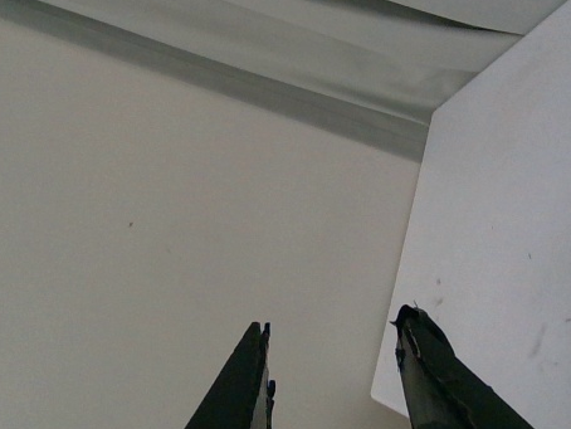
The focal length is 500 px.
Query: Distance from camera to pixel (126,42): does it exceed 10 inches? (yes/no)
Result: yes
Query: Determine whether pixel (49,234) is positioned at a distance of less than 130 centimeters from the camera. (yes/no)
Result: yes
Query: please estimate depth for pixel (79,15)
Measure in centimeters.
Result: Approximately 75.2 centimeters.
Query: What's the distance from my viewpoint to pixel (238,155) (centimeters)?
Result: 78.8 centimeters.
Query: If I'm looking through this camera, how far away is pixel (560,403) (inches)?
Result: I'd say 15.6 inches.
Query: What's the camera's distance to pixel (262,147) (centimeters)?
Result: Looks like 79.7 centimeters.
